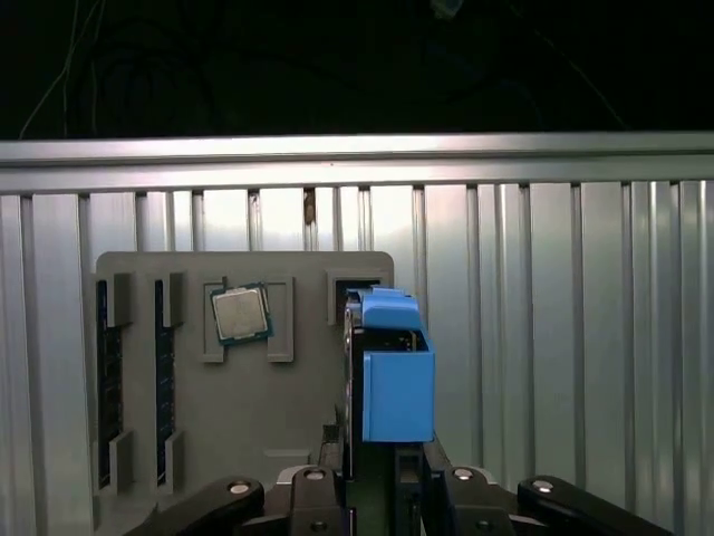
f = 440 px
**Does a 0.09m opening suffice to grasp the processor chip across its width?**
Yes

**What depth does the camera see the processor chip at? Roughly is fine.**
0.30m

